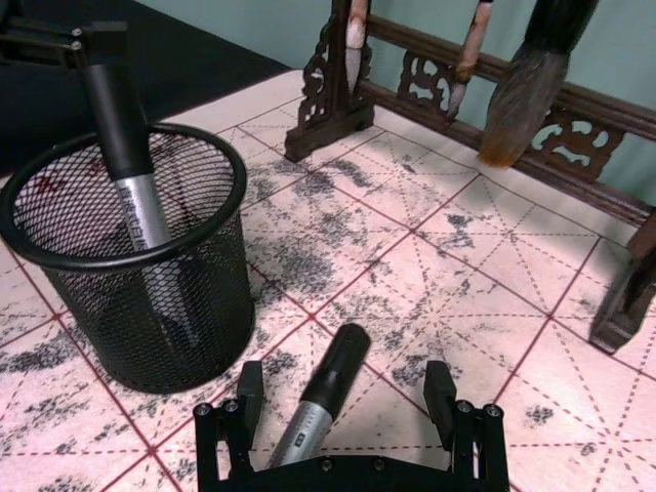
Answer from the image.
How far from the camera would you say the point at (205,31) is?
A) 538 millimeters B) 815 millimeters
A

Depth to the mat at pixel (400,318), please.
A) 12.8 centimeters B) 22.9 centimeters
B

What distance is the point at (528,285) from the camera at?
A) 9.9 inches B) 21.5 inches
A

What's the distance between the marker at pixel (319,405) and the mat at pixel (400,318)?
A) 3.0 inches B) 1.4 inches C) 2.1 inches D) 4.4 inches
A

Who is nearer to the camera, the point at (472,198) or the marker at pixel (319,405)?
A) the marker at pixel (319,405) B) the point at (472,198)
A

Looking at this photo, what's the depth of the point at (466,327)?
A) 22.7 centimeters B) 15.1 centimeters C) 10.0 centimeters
A

